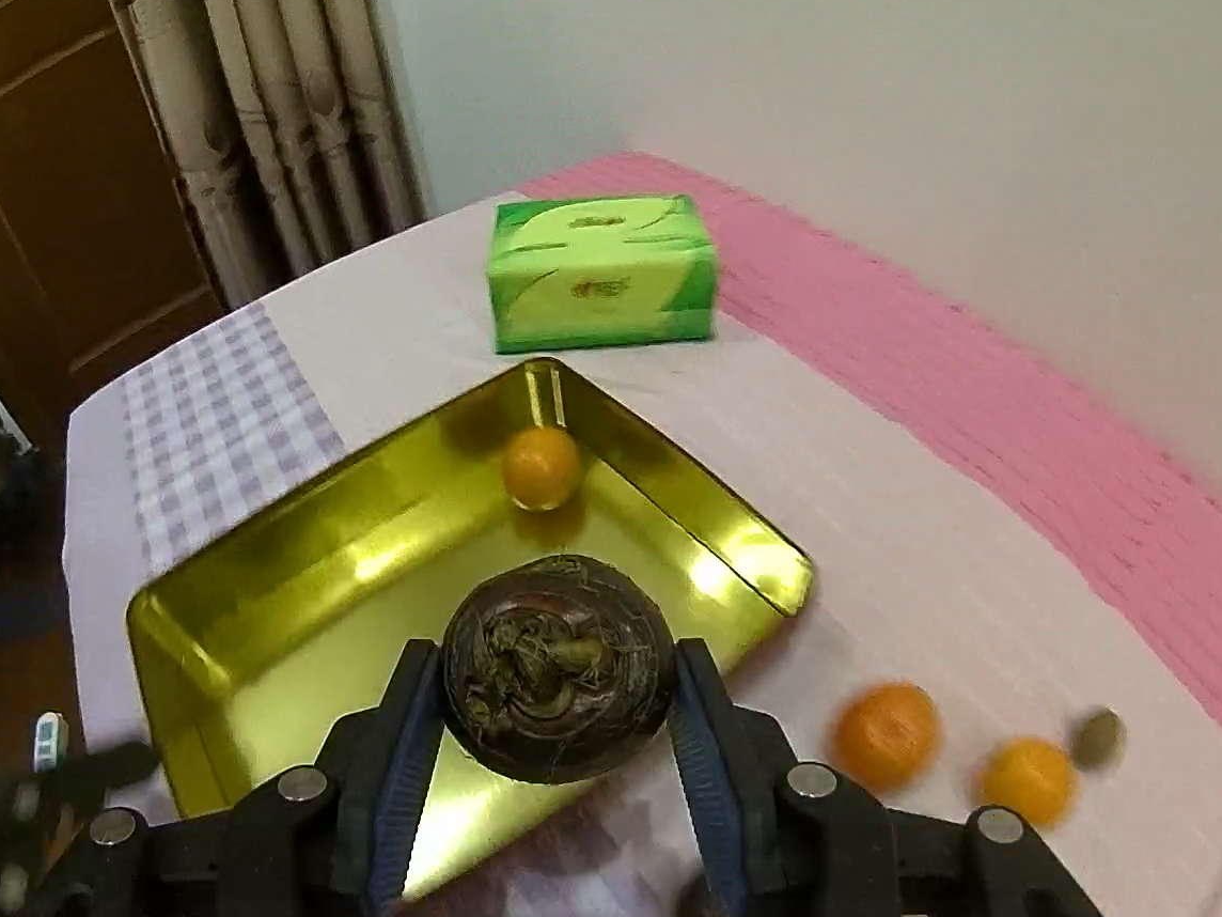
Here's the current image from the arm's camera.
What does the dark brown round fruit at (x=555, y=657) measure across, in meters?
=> Looks like 0.04 meters.
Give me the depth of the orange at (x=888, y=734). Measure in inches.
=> Roughly 8 inches.
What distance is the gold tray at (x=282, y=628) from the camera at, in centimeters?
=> 28 centimeters or so.
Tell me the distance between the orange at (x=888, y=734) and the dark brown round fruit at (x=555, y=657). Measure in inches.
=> Somewhere around 6 inches.
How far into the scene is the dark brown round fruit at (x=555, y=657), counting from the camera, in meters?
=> 0.10 meters from the camera.
